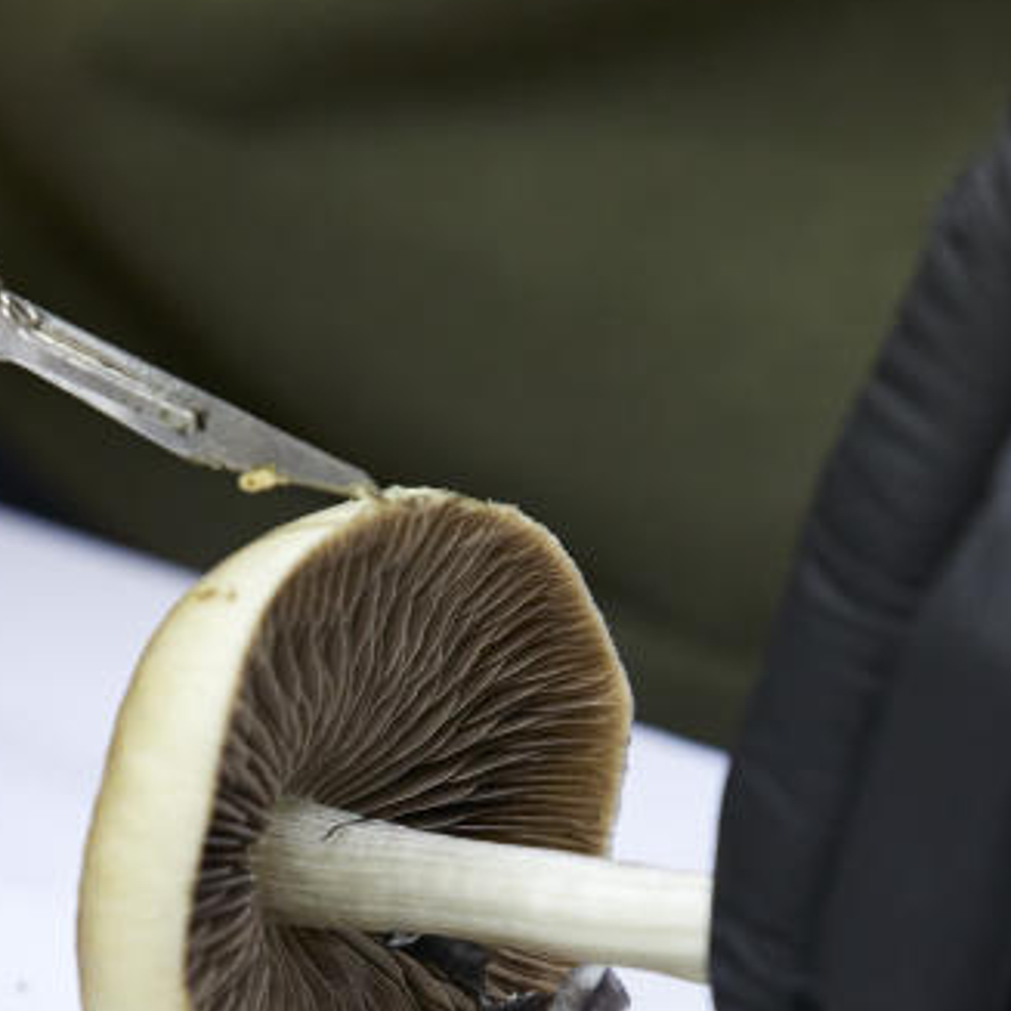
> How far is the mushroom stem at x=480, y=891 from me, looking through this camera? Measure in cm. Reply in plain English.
I'd say 28.3 centimeters.
